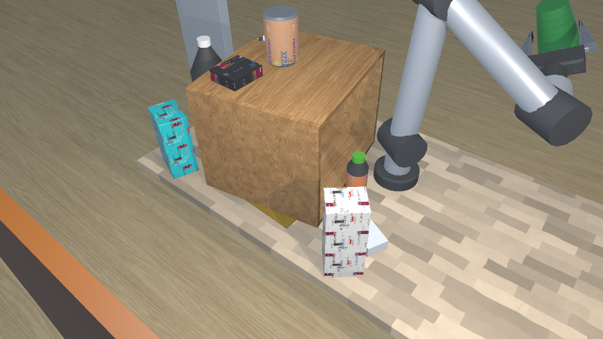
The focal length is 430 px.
Q1. How much extra depth does point (151, 185) have over point (584, 105)? In m, please. Format: JSON
A1. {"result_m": 1.41}

Q2. How much extra depth does point (157, 311) have over point (334, 128)? In m, please. Format: JSON
A2. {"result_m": 0.40}

Q3. How much extra depth does point (570, 181) have over point (352, 185)? In m, please. Format: JSON
A3. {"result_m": 1.09}

Q4. How much extra depth does point (443, 87) have over the box at (236, 72)? In m, please. Format: JSON
A4. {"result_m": 1.90}

Q5. Has the can at (281, 35) got more than 0.5 m of space between it and the camera? Format: JSON
A5. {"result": true}

